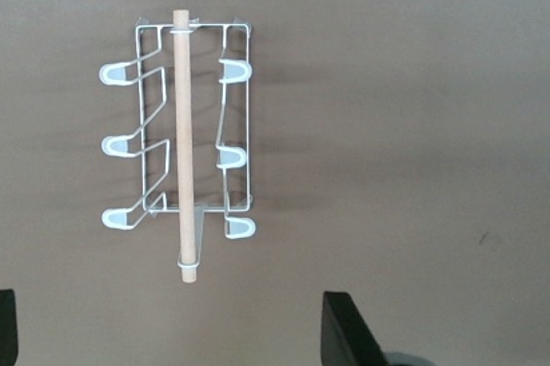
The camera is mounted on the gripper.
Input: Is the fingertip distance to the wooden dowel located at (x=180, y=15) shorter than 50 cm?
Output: Yes.
